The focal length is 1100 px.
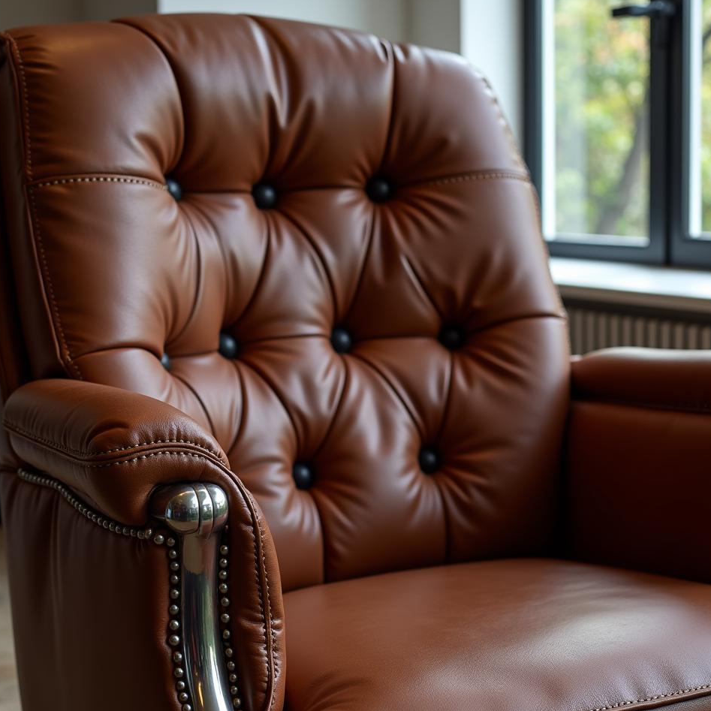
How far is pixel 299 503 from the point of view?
1.28 metres

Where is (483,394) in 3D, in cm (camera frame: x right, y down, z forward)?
(16, 5, 139)

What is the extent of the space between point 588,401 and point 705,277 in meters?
0.98

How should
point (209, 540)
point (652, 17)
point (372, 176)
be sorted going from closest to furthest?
point (209, 540) < point (372, 176) < point (652, 17)

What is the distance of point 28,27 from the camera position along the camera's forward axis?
130 centimetres

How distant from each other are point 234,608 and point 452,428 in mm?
529

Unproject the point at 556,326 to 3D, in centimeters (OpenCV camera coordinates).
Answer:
(26, -4, 145)

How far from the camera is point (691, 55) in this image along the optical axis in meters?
2.40

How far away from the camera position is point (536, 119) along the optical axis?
2.81 meters

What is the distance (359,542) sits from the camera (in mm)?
1287

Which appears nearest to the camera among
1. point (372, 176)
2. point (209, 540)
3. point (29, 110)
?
point (209, 540)

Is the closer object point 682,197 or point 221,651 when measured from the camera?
point 221,651

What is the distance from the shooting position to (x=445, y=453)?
1384 millimetres

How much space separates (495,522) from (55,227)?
2.04ft

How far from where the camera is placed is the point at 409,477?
4.39 ft

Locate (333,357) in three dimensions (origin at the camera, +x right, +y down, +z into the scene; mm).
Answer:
(-27, 3, 1376)

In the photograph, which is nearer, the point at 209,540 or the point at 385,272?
the point at 209,540

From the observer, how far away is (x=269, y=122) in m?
1.39

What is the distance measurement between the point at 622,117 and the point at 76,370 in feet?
6.08

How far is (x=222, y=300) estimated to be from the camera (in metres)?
1.34

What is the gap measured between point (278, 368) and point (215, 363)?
78mm

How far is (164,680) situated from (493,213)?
2.62 feet

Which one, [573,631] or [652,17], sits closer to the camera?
[573,631]
